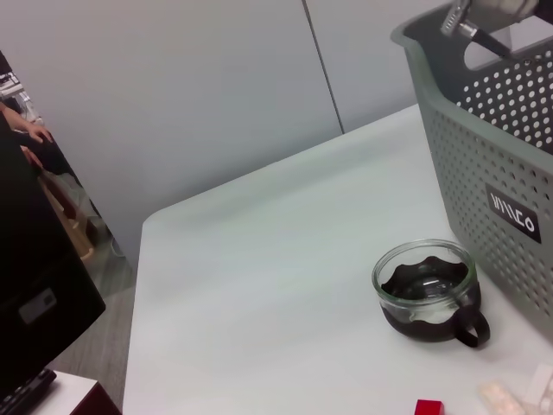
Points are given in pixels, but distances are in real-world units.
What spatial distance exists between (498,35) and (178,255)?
1.851ft

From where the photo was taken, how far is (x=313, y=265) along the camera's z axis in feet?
1.726

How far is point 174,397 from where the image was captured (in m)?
0.444

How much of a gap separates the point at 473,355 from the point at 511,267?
2.67 inches

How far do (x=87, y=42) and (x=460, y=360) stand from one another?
1.990 feet

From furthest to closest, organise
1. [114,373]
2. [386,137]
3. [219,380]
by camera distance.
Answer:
[114,373]
[386,137]
[219,380]

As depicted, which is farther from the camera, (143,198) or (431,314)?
(143,198)

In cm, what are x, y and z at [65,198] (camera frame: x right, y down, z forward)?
(-106.5, -6.0, 259.2)

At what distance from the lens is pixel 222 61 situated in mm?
744

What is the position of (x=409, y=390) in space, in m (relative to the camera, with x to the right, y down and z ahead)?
(0.088, 0.124, 0.365)

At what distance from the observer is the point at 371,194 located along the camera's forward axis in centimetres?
60.3

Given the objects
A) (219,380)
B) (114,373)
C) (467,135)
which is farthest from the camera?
(114,373)

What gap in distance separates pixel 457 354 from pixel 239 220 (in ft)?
1.158

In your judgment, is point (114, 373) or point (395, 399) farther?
point (114, 373)

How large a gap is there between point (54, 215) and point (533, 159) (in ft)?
2.095

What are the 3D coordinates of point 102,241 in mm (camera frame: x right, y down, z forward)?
(-918, 159, 2689)

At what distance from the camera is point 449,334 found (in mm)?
384

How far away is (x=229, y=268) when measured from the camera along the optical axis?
1.897 ft

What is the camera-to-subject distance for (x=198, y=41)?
0.726 m

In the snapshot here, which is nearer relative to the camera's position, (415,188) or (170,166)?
(415,188)

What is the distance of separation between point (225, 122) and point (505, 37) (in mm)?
434

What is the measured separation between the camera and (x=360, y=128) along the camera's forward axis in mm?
775

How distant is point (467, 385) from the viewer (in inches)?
13.87
